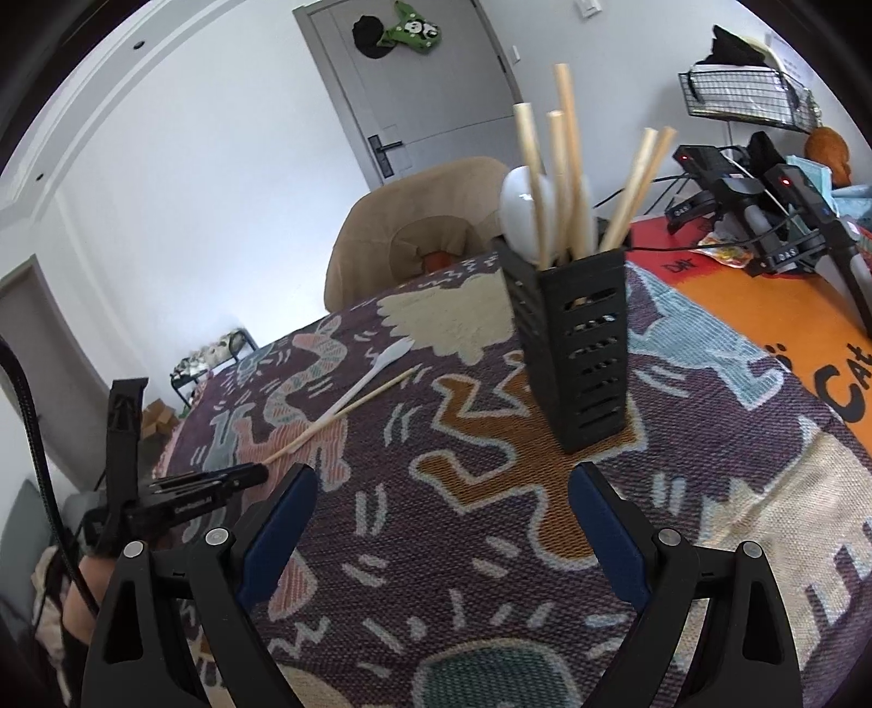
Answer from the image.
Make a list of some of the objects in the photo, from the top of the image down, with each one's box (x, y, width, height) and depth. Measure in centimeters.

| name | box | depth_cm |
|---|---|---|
| wooden chopstick | [554, 64, 41, 195] | 12.5 |
| wooden chopstick | [514, 103, 36, 168] | 8.3 |
| wooden chopstick | [548, 111, 24, 154] | 10.0 |
| wooden chopstick | [600, 128, 58, 124] | 12.0 |
| brown chair | [324, 157, 185, 155] | 69.3 |
| white spoon | [499, 167, 59, 98] | 13.2 |
| black utensil holder | [494, 236, 134, 217] | 14.2 |
| white spoon | [315, 337, 100, 86] | 36.1 |

